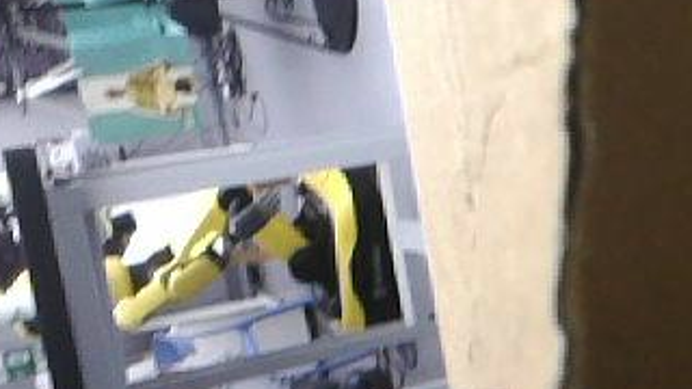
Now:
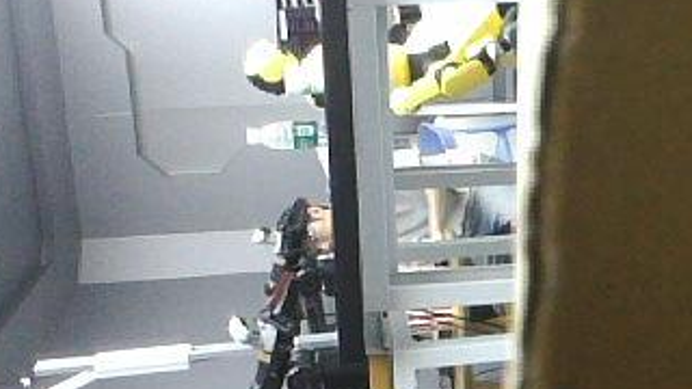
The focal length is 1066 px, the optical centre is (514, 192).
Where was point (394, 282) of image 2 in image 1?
out of view
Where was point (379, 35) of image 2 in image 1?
[92, 245]
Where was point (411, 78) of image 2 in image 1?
[135, 289]
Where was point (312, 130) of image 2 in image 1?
[27, 357]
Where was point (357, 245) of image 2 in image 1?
out of view
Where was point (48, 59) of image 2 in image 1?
out of view
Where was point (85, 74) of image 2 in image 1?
out of view
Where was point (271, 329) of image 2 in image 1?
out of view
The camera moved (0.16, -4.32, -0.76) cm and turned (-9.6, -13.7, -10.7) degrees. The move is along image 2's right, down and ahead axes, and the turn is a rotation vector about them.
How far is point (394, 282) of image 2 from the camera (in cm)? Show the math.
Same point in image 1: out of view, so can't triangulate
Depth ≈ 212.6 cm
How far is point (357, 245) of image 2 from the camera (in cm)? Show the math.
Same point in image 1: out of view, so can't triangulate
Depth ≈ 204.8 cm
